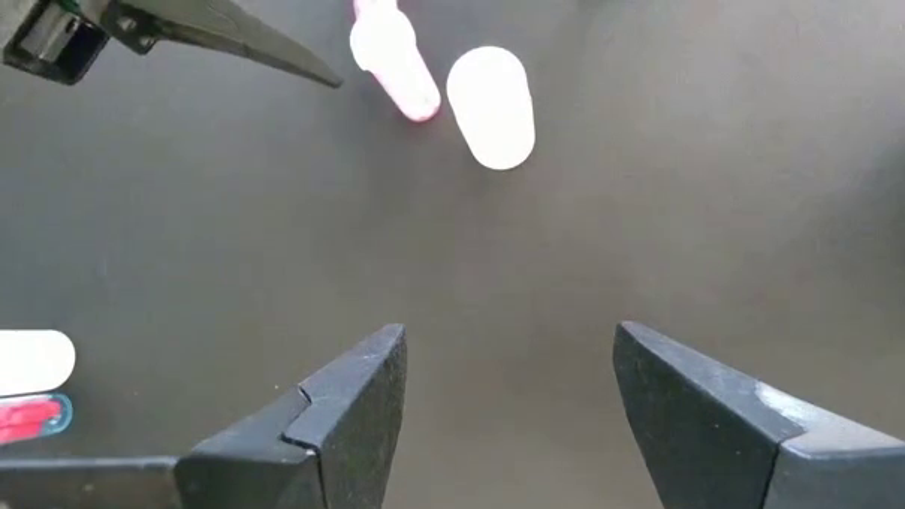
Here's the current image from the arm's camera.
With y growing downward, would a filter keeping objects whose y is smaller than the y of the pale oval blob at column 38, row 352 keep the small white bottle at column 383, row 47?
yes
To stop the pale oval blob from being pushed sideways into the small white bottle at column 383, row 47, which side of the pale oval blob should a stopper go on, right or left, as the camera sees it?
right
When the small white bottle at column 383, row 47 is spotted before the pale oval blob during a straight side-to-side glance across the photo, toward which side, right or left, is the glance moving?
left
